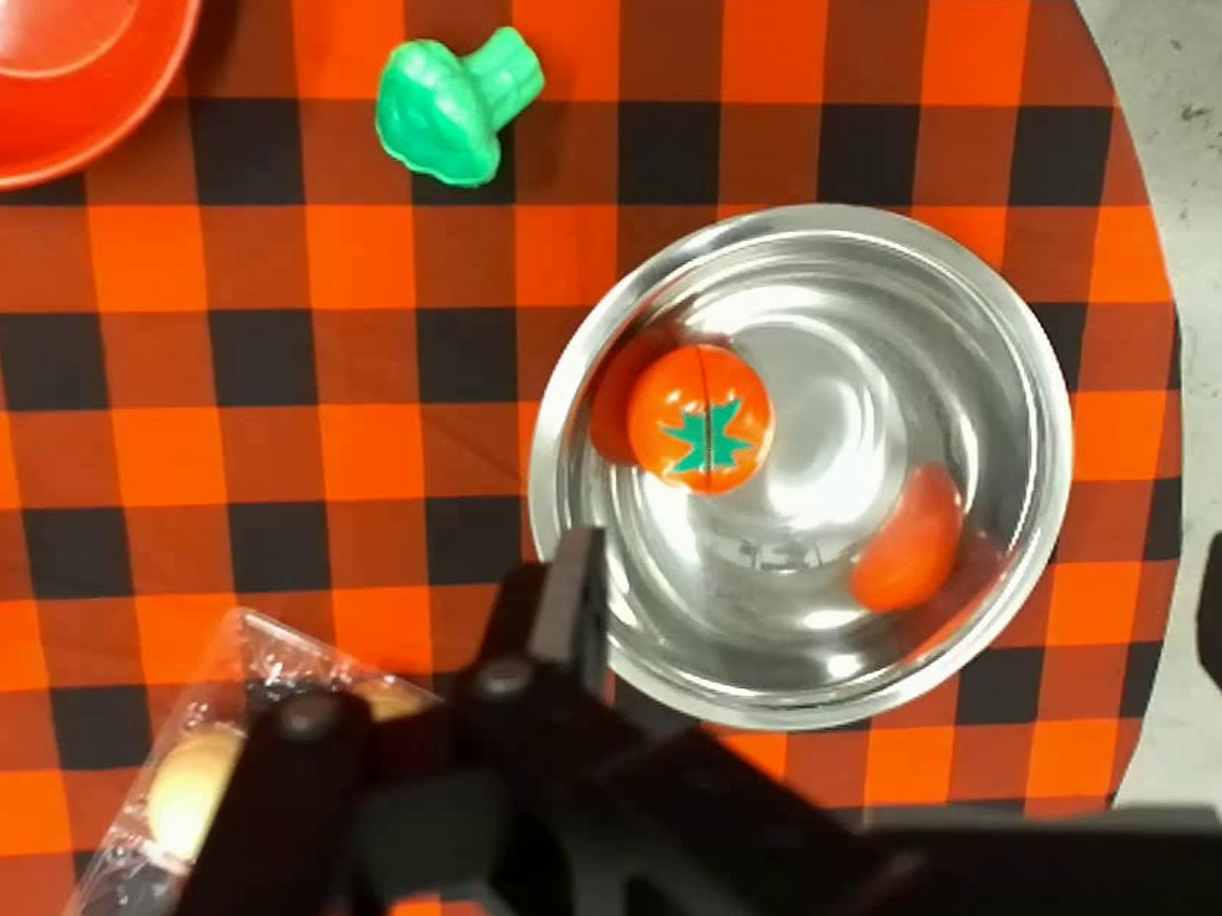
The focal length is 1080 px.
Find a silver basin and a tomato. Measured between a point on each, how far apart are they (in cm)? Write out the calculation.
Silver basin: at (835, 414), depth ≈ 46.0 cm
Tomato: at (702, 418), depth ≈ 42.0 cm
Difference across the image ≈ 5.7 cm
Depth difference = 46.0 - 42.0 = 4.0 cm
Distance = √(difference across the image² + depth difference²) = √(5.7² + 4.0²) = 7.0 cm
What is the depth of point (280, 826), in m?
0.093
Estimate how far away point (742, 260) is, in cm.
38.4
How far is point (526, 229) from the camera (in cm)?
43.3
